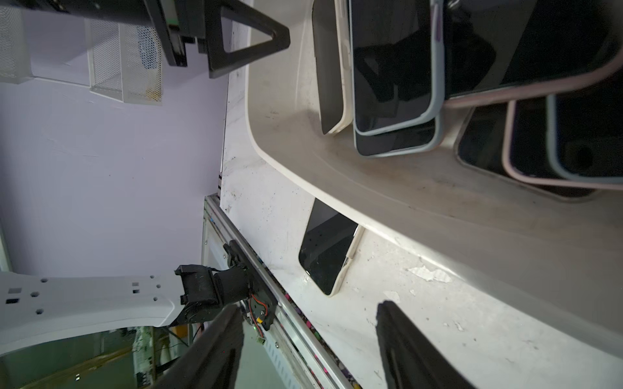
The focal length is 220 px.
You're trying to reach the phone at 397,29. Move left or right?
right

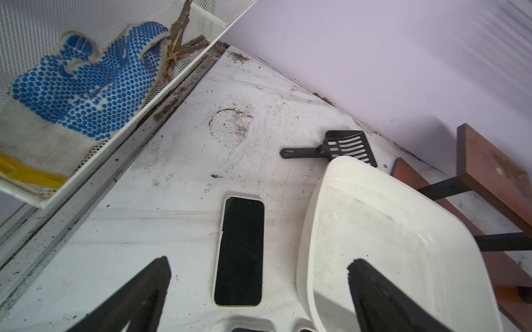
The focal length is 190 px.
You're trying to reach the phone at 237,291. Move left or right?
left

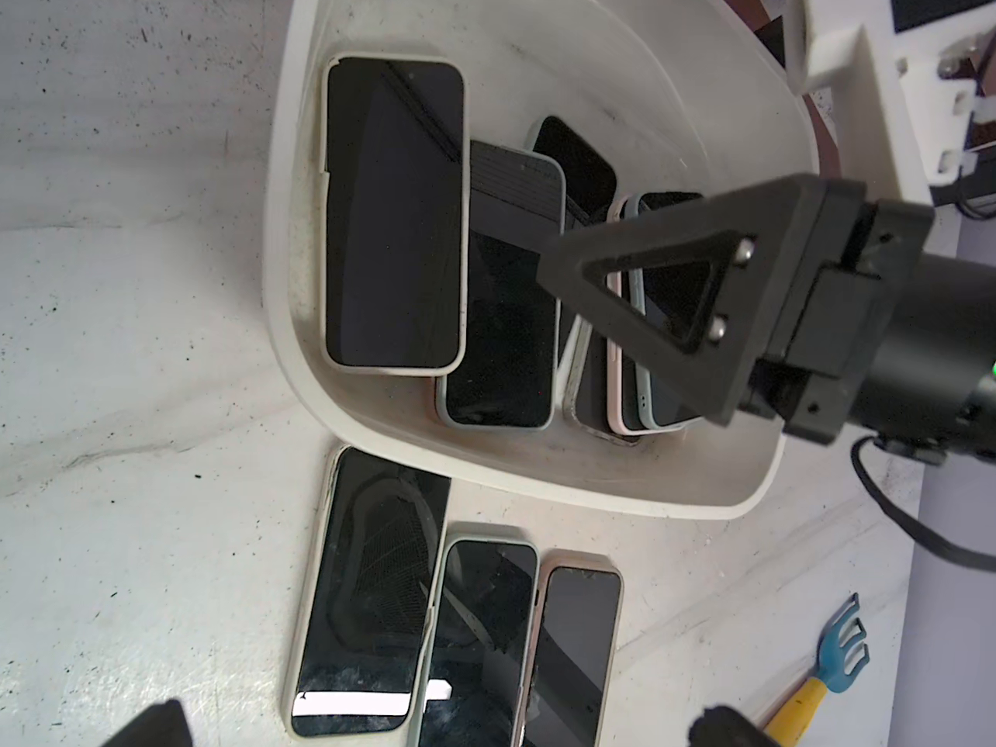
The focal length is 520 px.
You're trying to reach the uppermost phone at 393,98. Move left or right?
left

